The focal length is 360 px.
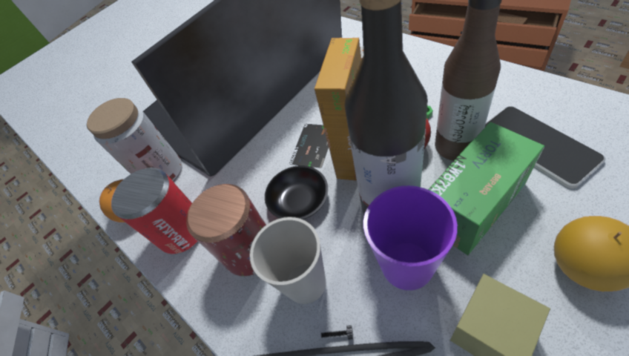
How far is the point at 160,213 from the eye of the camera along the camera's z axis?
16.75 inches

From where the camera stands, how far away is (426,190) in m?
0.357

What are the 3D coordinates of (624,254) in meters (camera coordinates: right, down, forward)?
(0.284, 0.070, 0.326)

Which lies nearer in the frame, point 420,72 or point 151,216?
point 151,216

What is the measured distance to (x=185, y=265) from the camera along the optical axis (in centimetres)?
48.5

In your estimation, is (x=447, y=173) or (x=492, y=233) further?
(x=492, y=233)

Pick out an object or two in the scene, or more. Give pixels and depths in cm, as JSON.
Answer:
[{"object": "jar", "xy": [132, 138], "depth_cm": 48.8}, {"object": "cup", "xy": [409, 234], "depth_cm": 42.4}, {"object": "phone", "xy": [558, 150], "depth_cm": 46.7}, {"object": "bolt", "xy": [340, 333], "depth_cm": 38.9}]

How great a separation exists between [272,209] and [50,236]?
1872 millimetres

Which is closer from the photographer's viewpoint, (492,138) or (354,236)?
(492,138)

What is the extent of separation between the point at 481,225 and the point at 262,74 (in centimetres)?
36.9

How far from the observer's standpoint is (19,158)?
2250 mm

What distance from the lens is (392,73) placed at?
0.284m

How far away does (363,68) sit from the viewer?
0.294 meters

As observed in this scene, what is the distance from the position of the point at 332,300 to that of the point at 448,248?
16.2cm

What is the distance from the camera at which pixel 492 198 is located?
372 mm

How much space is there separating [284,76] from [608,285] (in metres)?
0.493

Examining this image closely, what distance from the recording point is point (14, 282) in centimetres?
169.8

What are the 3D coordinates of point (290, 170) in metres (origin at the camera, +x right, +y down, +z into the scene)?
(-0.035, -0.011, 0.520)
